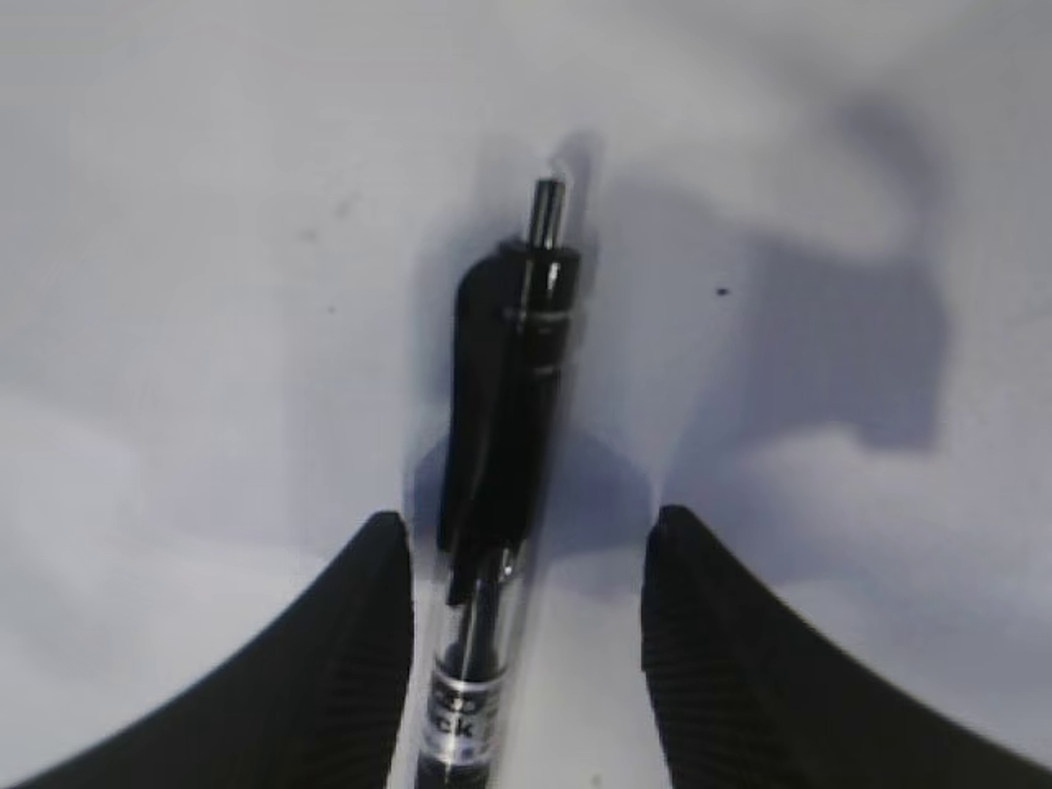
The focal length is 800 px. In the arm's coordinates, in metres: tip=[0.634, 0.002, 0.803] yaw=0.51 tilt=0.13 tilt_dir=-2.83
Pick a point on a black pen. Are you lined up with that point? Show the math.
Black pen: pixel (516, 295)
Where the gripper would land: (520, 532)
Gap right in the picture ≈ 0.000 m
Gap up in the picture ≈ 0.038 m
Picture right, in the arm's axes = (cos(yaw), sin(yaw)) = (cos(0.51), sin(0.51)) = (0.873, 0.488)
Picture up, in the arm's axes = (-sin(yaw), cos(yaw)) = (-0.488, 0.873)
Move = gap right × picture right + gap up × picture up = 0.000 × (0.873, 0.488) + 0.038 × (-0.488, 0.873) = (-0.019, 0.033) m
Target = tip + move = (0.634, 0.002) + (-0.019, 0.033) = (0.615, 0.035) m
Distance to move = √((-0.019)² + 0.033²) = 0.038 m
Lined up (within 0.02 m)? 0.038 ≥ 0.02, so no
